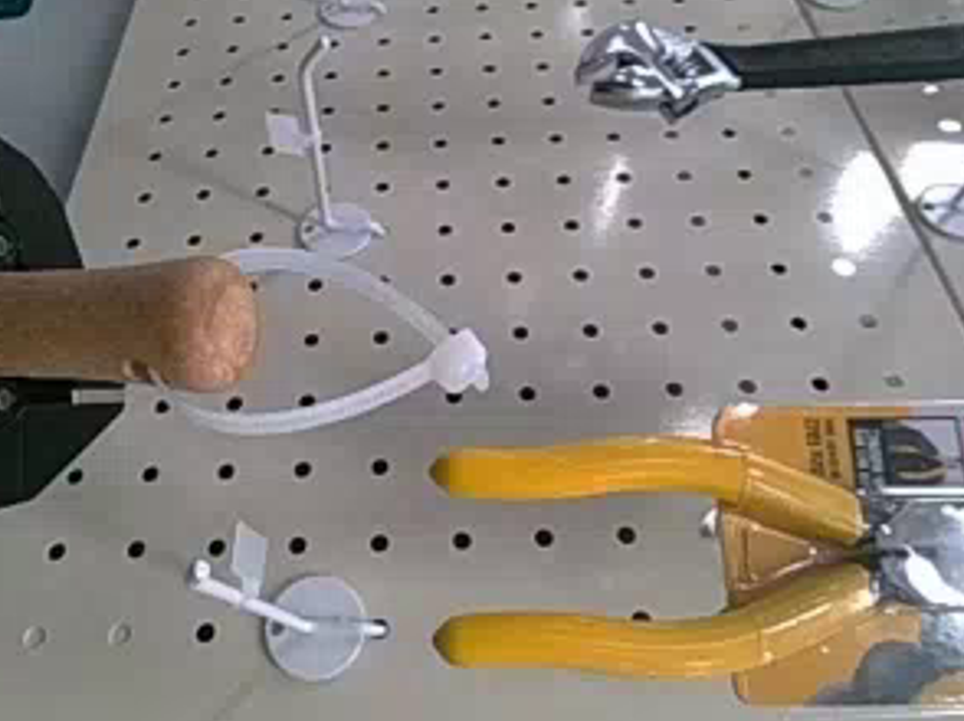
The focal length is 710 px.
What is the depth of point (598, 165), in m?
0.344
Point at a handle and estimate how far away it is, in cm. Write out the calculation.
Location: (729, 640)
Opposite edges: (451, 664), (870, 607)
Apparent span = sqrt((870 - 451)**2 + (664 - 607)**2) = 423 px
Real span ~ 9.5 cm
Depth = focal length * real span / apparent span = 710 * 9.5 / 423 = 15.9 cm
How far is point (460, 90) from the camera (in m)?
0.377
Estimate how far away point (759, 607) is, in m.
0.158
